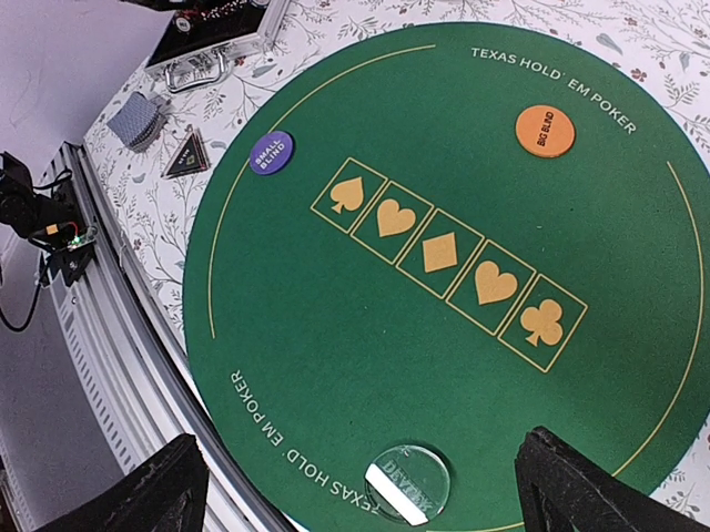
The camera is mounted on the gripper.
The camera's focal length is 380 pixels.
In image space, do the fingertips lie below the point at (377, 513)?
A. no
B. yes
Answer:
A.
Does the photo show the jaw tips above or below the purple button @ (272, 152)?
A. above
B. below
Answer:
B.
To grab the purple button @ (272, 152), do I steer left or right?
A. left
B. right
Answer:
A.
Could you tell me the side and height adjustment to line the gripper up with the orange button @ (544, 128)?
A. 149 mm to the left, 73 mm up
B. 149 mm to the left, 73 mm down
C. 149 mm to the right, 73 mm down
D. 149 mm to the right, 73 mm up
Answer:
D.
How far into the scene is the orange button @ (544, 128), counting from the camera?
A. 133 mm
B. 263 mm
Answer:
B.
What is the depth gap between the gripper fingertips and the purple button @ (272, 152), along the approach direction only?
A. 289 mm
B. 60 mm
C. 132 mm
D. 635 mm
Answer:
A.
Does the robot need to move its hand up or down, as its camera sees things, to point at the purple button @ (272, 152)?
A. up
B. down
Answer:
A.
